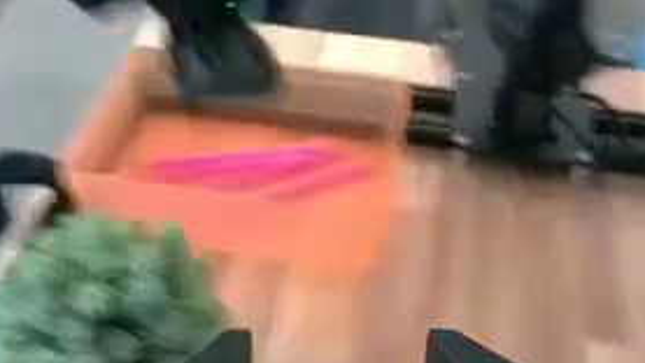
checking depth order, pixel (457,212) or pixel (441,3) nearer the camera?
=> Pretty sure it's pixel (457,212).
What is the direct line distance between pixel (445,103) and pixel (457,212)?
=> 14.2 centimeters or so.
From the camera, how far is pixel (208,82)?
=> Maybe 44.0 centimeters.
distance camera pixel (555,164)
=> It's about 69.2 centimeters away.
